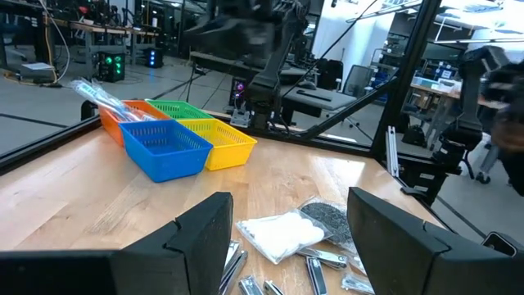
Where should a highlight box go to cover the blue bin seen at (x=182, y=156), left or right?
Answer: Left.
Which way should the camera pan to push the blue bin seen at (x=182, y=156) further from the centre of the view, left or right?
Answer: Right.
